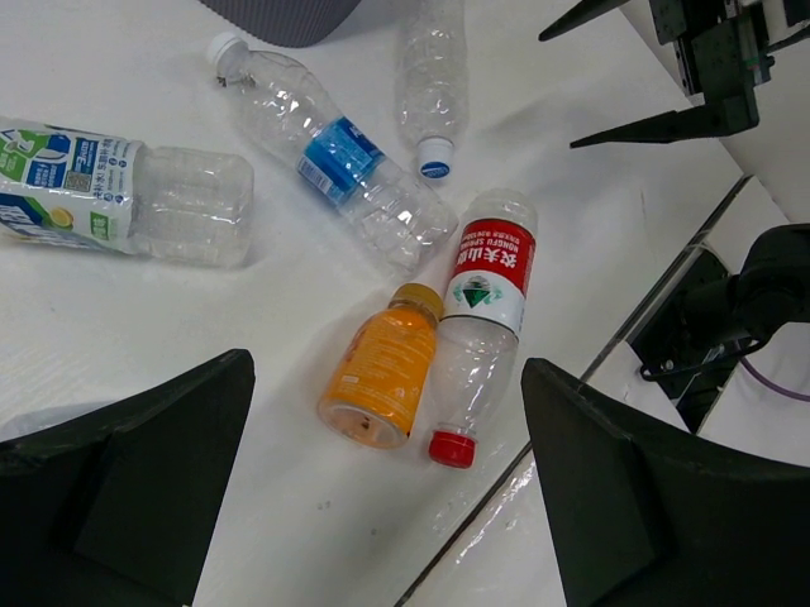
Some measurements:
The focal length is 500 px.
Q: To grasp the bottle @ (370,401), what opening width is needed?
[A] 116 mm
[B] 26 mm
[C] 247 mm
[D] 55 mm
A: [D] 55 mm
